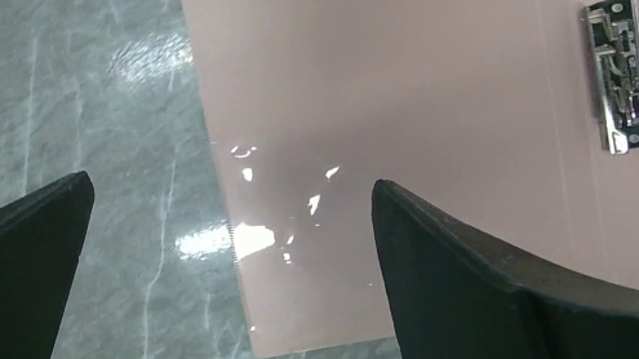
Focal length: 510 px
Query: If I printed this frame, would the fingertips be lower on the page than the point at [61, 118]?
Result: Yes.
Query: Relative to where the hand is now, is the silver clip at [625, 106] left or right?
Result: Right.
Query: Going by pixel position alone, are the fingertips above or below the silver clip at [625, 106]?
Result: Below.
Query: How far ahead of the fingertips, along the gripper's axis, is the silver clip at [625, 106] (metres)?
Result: Roughly 0.144 metres.
